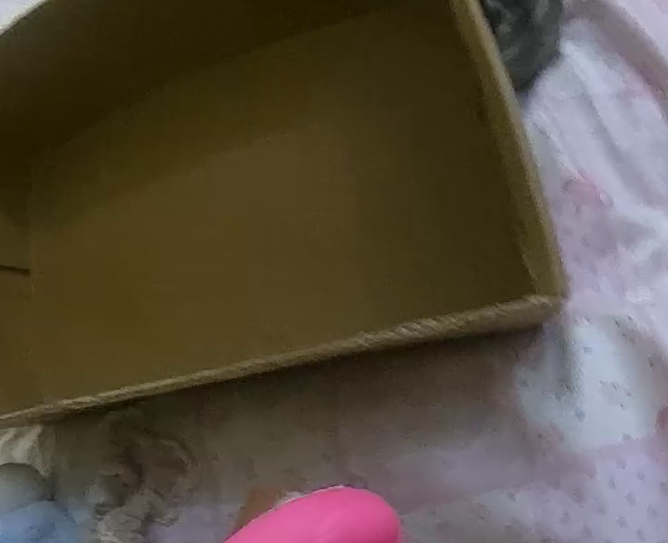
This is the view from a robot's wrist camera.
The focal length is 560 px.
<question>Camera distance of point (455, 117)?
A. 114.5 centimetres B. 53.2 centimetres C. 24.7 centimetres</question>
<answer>C. 24.7 centimetres</answer>
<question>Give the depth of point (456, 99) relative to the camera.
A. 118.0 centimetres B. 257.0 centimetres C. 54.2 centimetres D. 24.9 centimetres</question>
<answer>D. 24.9 centimetres</answer>
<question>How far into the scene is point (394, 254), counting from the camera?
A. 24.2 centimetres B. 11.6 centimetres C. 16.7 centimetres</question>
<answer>A. 24.2 centimetres</answer>
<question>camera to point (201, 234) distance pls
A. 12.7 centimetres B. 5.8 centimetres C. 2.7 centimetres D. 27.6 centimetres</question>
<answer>D. 27.6 centimetres</answer>
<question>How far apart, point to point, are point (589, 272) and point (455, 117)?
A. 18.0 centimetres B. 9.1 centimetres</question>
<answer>B. 9.1 centimetres</answer>
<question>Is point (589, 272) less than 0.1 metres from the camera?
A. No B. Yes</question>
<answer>A. No</answer>
